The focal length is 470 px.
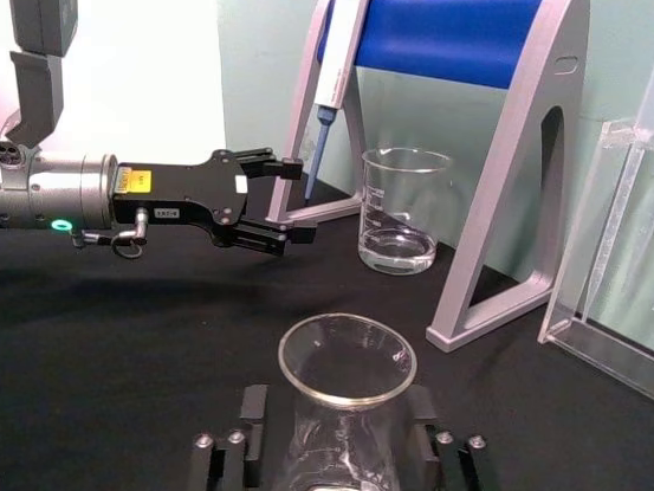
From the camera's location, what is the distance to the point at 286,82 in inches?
31.46

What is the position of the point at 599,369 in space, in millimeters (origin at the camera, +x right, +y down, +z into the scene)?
(215, 98, 369)

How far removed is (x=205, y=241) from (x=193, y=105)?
1.918ft

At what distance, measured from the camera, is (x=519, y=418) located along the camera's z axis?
320mm

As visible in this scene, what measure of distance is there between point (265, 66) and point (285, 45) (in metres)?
0.087

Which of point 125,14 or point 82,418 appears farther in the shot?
point 125,14

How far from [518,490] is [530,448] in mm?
36

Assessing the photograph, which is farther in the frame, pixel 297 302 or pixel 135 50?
pixel 135 50

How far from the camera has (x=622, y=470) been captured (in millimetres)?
285

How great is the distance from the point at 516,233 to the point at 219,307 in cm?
31.0

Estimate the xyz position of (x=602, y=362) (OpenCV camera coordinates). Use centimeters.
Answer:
(21.8, 9.3, 37.0)

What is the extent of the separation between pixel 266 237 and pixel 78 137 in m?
0.797

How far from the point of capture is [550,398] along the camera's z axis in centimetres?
33.9

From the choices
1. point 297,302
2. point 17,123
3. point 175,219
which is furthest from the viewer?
point 297,302

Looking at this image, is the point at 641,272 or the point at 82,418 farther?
the point at 641,272

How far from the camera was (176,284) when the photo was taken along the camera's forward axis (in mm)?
462

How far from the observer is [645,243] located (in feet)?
1.249

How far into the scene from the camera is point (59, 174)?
31.3cm

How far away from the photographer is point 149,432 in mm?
295

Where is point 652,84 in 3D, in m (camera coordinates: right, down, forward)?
(0.210, -0.104, 0.306)

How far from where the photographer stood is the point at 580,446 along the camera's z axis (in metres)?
0.300

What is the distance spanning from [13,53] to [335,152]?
0.511 m

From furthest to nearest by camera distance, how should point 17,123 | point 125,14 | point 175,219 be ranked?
point 125,14 > point 175,219 > point 17,123
